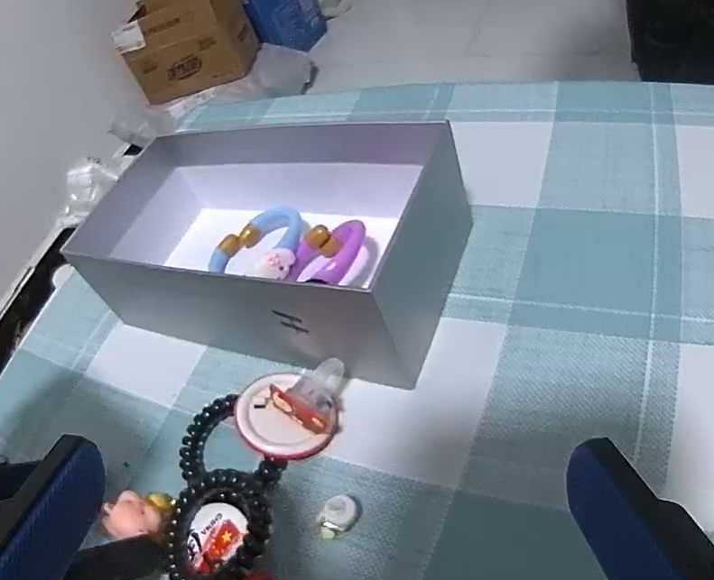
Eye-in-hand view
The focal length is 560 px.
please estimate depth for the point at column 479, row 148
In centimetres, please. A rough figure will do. 31 cm.
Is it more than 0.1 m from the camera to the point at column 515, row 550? Yep.
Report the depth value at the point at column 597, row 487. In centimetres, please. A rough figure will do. 9 cm.
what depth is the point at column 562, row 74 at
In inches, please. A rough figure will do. 41 in.
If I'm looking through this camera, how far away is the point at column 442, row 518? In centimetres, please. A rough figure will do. 19 cm.
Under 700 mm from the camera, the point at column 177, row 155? Yep.
